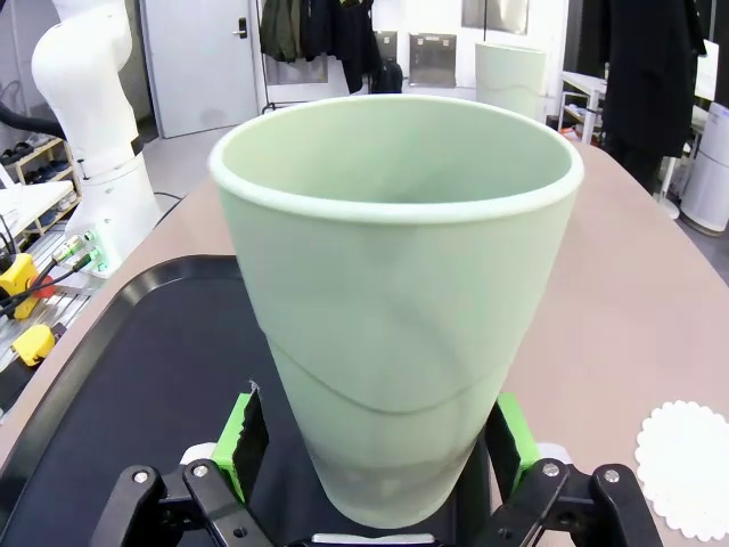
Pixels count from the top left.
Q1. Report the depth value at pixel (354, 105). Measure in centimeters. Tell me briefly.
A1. Estimated at 10.8 centimetres.

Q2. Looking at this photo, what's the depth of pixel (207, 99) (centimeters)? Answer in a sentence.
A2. That's 352.8 centimetres.

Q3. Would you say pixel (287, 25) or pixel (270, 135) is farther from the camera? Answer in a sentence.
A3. The farther one is pixel (287, 25).

